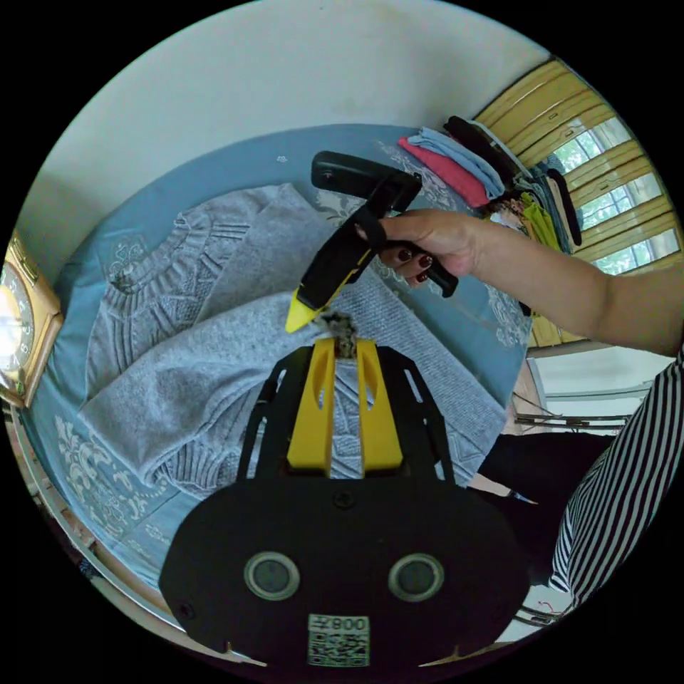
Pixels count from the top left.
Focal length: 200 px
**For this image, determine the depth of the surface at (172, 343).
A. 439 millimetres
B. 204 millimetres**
B.

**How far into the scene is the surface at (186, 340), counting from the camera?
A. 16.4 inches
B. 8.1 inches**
B.

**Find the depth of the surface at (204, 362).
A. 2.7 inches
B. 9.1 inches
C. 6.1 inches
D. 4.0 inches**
B.

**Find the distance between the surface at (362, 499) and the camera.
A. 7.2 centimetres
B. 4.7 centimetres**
B.

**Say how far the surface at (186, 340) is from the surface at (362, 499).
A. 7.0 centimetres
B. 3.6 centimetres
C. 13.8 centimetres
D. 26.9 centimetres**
D.

